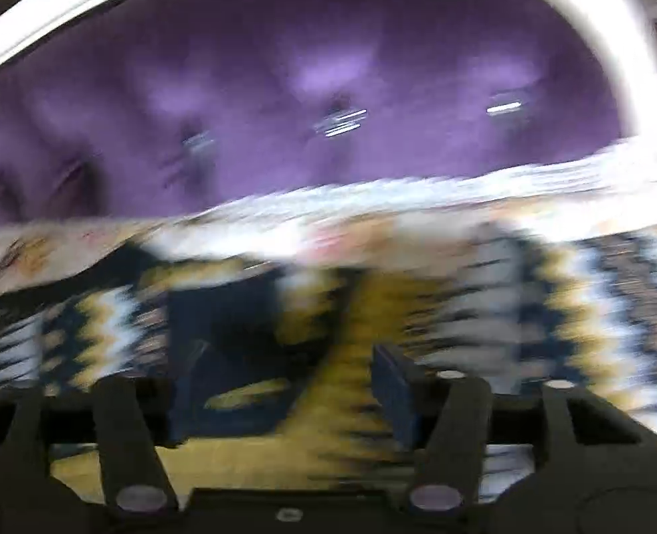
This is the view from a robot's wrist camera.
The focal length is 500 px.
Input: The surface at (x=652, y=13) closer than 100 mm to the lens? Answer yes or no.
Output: No
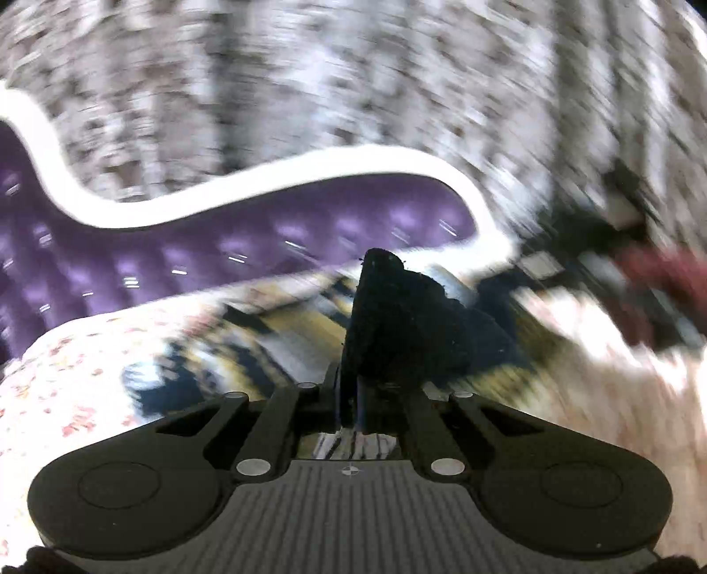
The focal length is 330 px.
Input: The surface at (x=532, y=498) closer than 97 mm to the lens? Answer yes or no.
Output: Yes
